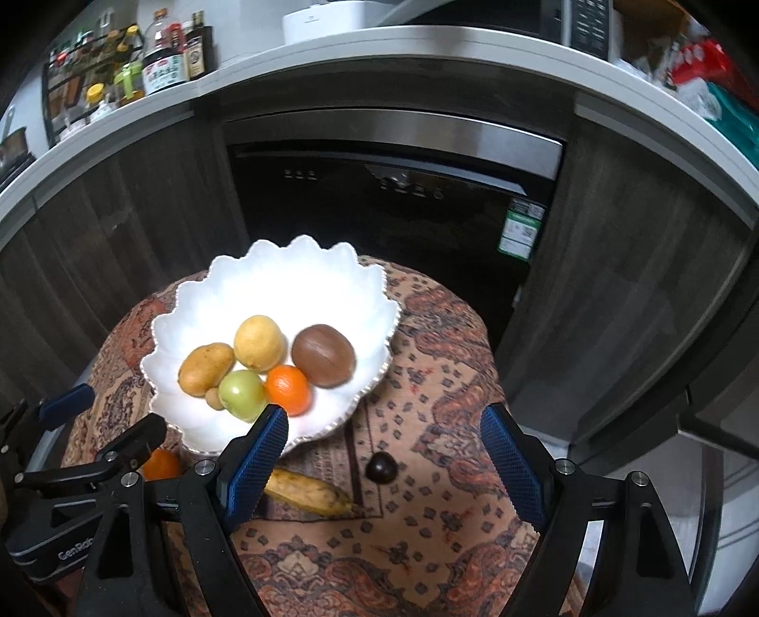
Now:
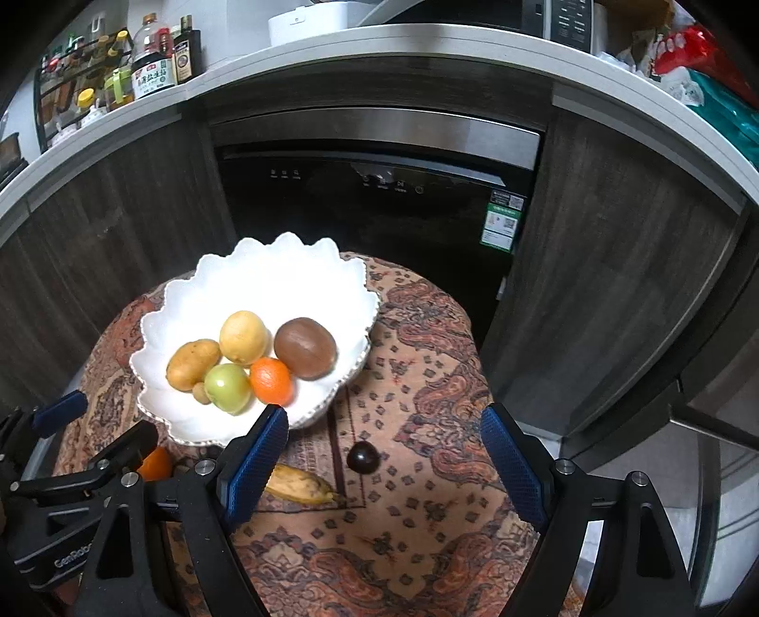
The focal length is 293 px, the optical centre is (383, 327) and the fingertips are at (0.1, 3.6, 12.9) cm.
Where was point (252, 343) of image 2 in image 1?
[268, 349]
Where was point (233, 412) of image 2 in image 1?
[248, 419]
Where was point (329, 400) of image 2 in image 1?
[351, 412]
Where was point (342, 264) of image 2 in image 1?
[361, 270]
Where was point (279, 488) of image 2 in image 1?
[296, 498]
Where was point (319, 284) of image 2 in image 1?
[337, 289]
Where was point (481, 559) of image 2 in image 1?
[495, 568]
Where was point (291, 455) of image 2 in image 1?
[307, 464]
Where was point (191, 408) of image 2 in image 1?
[204, 415]
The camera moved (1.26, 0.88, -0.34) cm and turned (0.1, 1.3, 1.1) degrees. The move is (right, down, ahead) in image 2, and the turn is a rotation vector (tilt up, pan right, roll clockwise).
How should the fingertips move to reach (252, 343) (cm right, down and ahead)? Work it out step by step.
Match in image 1: (268, 349)
Lens distortion: small
Without the rotation = (268, 349) rotated by (-0.1, -1.3, -1.1) degrees = (261, 352)
Disparity in x = 261 - 252 = 9 px, too small to triangulate
Estimated depth ~ 27.6 cm
Right of the camera ~ -13.4 cm
Down from the camera ~ 1.6 cm
From the fingertips = (right, down, depth) - fingertips = (-13.4, 1.6, 27.6) - (0.1, 3.6, 12.9) = (-13.5, -2.0, 14.7) cm
Would closing now pinch that exact spot? no
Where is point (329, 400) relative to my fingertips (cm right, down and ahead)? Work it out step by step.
Match in image 1: (351, 412)
Lens distortion: small
Without the rotation = (351, 412) rotated by (-0.1, -1.3, -1.1) degrees = (346, 413)
Disparity in x = 346 - 329 = 17 px
Pixels from centre = 346 - 383 = -37 px
Depth = (focal length * move right - pixels from centre * move ahead) / disparity = (293 * 1.26 - (-37) * (-0.34)) / 17 = (369.18 - 12.58) / 17 = 356.6 / 17 = 21.0 cm
Right of the camera ~ -4.0 cm
Down from the camera ~ 5.4 cm
From the fingertips = (right, down, depth) - fingertips = (-4.0, 5.4, 21.0) - (0.1, 3.6, 12.9) = (-4.1, 1.8, 8.1) cm
Would closing now pinch that exact spot? no
